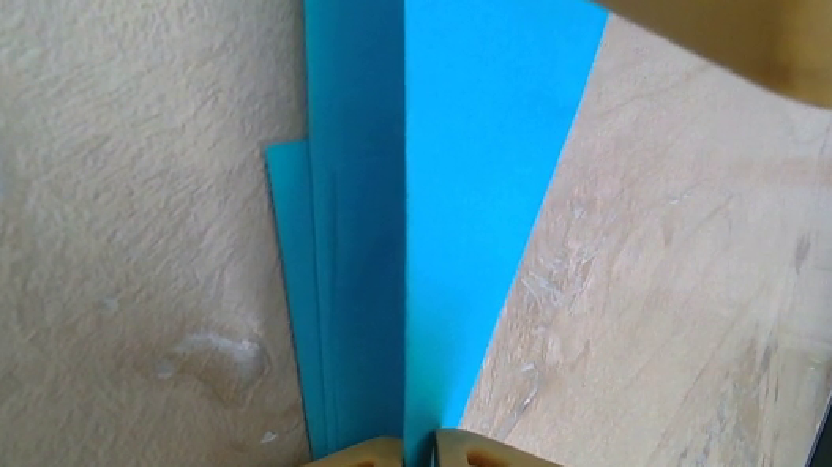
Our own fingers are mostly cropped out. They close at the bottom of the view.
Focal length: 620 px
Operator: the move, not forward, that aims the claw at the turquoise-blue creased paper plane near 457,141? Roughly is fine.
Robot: right 6 millimeters; up 44 millimeters
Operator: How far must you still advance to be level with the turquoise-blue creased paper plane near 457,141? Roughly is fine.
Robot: 18 millimeters
